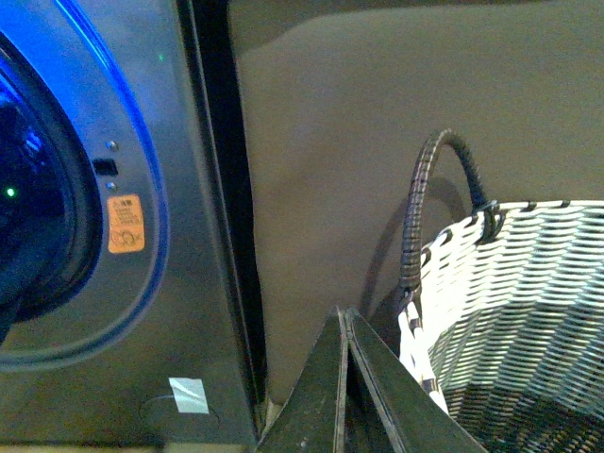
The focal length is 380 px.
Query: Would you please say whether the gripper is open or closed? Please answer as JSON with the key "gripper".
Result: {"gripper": "closed"}
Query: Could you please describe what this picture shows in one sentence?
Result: A pointed dark gripper reaches in from the bottom, with the front of a grey machine with a round door on the left and a black and white woven basket with a dark handle on the right.
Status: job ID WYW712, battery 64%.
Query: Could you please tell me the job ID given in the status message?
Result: The job ID is WYW712.
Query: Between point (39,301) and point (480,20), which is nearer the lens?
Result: point (480,20)
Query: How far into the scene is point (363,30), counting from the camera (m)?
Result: 0.266 m
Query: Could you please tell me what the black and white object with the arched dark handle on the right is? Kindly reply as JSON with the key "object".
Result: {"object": "basket"}
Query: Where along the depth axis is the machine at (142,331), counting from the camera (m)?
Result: 0.418 m
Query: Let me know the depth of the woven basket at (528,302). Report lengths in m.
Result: 0.386 m
